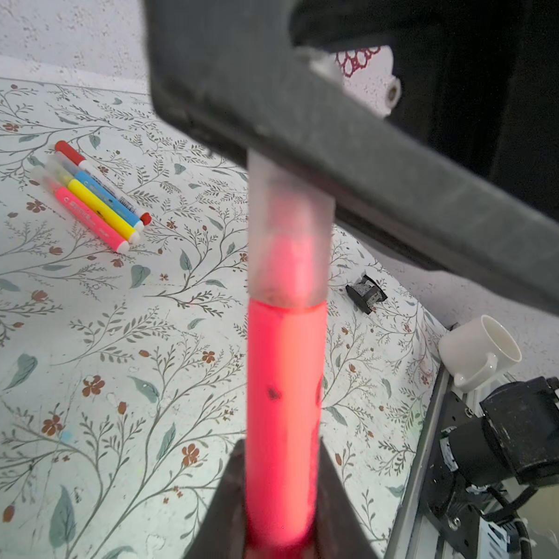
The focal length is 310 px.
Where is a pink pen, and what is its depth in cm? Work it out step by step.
Location: (39, 175)
Edge pixels: (32, 169), (127, 250)
Apparent size = sqrt((127 - 32)^2 + (250 - 169)^2) = 125 px
True size ≈ 13.8 cm
Distance from the camera = focal length * true size / apparent size = 310 * 13.8 / 125 = 34.2 cm
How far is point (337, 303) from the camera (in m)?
0.493
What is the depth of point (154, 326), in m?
0.318
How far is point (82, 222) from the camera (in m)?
0.347
